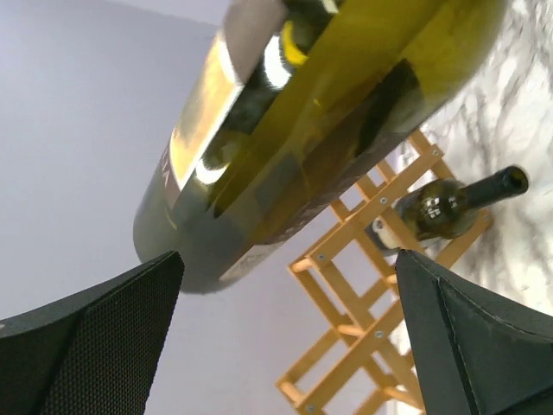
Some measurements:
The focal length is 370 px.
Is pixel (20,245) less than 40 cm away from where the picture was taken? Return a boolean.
False
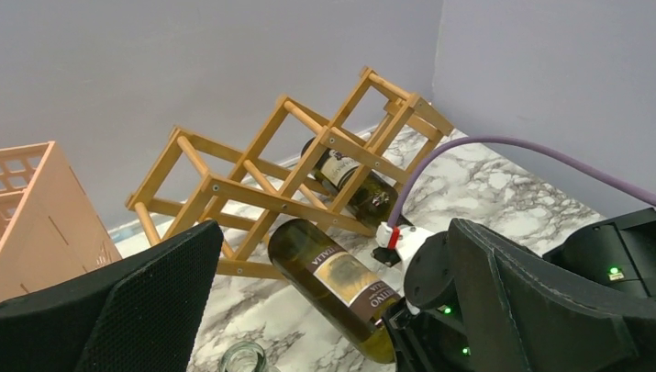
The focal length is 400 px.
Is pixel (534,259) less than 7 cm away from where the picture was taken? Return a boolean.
False
